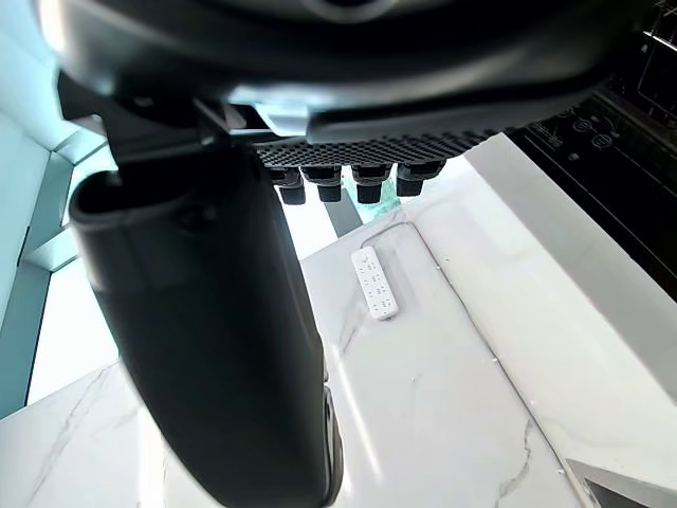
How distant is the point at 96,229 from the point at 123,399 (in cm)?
125.4

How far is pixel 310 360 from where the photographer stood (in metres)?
0.068

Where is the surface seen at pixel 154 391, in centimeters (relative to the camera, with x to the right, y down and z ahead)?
(-3.1, 2.2, 5.2)

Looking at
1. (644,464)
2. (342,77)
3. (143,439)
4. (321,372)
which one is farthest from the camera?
(143,439)

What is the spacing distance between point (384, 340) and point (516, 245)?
0.553 meters

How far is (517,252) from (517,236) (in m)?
0.023

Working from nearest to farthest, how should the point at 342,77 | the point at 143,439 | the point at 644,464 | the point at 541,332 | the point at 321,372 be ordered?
the point at 342,77, the point at 321,372, the point at 644,464, the point at 541,332, the point at 143,439

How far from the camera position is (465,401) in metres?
0.681

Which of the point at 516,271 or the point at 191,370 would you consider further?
the point at 516,271

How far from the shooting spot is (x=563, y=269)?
0.235m

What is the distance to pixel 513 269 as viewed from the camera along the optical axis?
33.3 centimetres

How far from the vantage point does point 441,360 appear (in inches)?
28.90

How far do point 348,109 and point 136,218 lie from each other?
0.119 ft

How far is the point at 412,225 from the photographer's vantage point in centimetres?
92.9

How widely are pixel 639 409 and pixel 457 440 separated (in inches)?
19.97

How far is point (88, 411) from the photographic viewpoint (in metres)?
1.047

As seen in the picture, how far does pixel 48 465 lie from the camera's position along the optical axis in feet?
3.305

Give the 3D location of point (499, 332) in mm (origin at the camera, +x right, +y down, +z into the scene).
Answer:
(269, 128, 556)

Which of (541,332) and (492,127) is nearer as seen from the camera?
(492,127)

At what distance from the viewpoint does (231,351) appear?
0.171 feet

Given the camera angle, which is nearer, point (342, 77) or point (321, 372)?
point (342, 77)

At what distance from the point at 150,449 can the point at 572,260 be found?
1.091 m

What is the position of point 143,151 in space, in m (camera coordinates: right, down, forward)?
(-0.031, -0.016, 0.049)
